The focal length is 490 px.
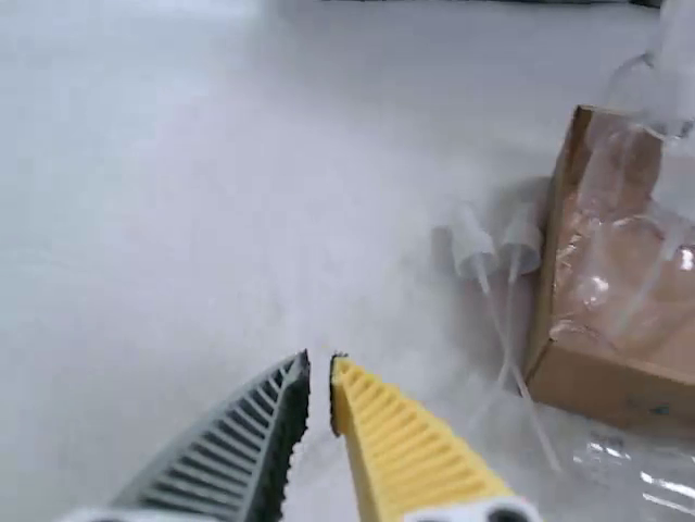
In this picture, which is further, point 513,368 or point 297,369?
point 513,368

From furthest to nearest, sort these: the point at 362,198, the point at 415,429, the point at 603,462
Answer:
the point at 362,198 → the point at 603,462 → the point at 415,429

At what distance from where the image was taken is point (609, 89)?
356 millimetres

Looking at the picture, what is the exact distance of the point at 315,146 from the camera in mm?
338

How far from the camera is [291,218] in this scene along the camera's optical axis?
299mm

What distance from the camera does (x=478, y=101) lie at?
0.36m

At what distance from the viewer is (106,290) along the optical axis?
0.902 ft

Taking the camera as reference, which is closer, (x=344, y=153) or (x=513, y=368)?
(x=513, y=368)

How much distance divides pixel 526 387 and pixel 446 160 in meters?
0.16

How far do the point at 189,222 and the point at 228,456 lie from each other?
23.3 centimetres

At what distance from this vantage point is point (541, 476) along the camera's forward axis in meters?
0.21

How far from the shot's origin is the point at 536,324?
0.764 feet

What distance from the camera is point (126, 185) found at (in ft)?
1.07

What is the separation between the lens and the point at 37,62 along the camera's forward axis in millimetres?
418

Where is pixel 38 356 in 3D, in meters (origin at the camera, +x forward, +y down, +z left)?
(0.254, 0.048, 0.160)

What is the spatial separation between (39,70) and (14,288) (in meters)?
0.23

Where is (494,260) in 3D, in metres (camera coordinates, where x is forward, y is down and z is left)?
(0.273, -0.001, -0.081)

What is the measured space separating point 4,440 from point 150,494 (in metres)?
0.20

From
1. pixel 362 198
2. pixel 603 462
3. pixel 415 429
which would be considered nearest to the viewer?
pixel 415 429

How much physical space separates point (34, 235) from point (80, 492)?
0.17 meters

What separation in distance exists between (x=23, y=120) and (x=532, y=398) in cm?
40.1

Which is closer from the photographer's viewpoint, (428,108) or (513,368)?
(513,368)

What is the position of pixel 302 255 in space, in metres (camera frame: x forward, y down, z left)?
(0.282, -0.004, 0.027)
